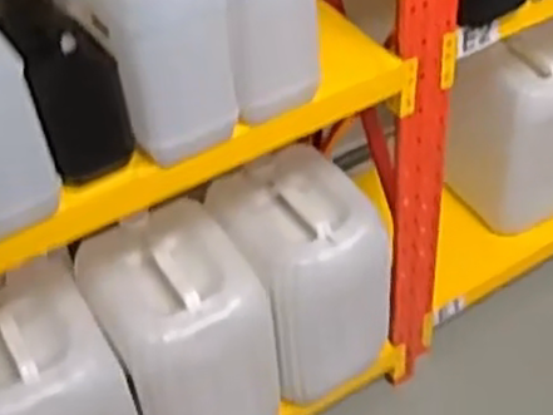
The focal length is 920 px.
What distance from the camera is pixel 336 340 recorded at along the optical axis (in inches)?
61.53

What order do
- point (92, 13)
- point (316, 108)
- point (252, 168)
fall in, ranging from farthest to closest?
point (252, 168), point (316, 108), point (92, 13)

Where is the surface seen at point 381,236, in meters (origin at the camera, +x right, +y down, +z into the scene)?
(0.170, 0.046, 1.472)

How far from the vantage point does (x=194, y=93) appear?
1102mm

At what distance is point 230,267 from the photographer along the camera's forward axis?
1.365 m

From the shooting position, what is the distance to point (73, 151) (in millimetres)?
1097

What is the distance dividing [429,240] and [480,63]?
16.35 inches

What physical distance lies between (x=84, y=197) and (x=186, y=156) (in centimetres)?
13.0

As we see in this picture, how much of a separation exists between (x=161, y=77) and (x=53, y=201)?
0.597 feet

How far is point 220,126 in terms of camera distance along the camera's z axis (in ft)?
3.792

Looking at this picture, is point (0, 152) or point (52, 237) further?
point (52, 237)

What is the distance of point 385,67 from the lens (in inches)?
48.99

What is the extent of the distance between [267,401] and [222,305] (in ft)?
0.932

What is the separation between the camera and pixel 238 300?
1368 millimetres

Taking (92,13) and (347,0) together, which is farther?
(347,0)

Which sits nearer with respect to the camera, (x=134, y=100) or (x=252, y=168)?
(x=134, y=100)

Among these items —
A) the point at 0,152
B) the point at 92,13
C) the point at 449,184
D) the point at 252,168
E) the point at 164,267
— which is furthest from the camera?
the point at 449,184

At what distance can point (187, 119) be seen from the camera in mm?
1122

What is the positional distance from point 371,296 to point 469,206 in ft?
1.457

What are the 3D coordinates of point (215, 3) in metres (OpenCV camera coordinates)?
(-0.067, -0.229, 1.046)

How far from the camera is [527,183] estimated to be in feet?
6.012

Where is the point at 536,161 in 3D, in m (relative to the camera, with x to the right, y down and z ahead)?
(0.515, -0.092, 1.782)

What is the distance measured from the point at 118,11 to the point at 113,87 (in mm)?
106
